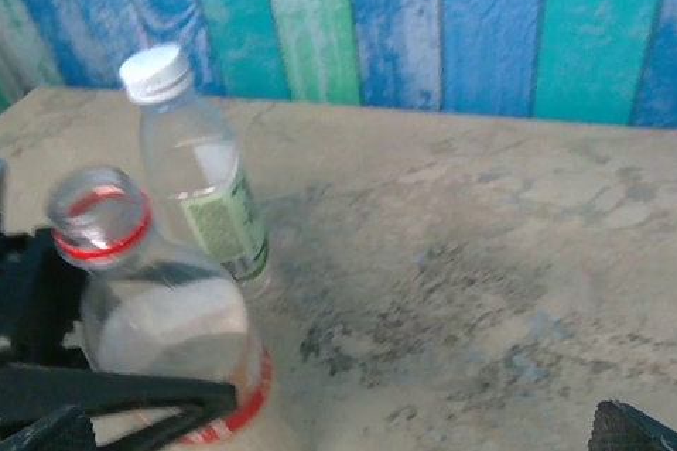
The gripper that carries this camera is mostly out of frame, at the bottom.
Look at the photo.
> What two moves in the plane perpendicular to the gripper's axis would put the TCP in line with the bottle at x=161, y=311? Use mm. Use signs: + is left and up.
(+66, -43)
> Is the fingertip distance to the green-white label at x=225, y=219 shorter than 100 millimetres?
No
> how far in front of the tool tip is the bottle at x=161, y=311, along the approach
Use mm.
99
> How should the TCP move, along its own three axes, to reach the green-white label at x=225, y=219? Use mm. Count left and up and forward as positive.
(+80, -89, +277)
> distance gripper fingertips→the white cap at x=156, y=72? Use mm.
278
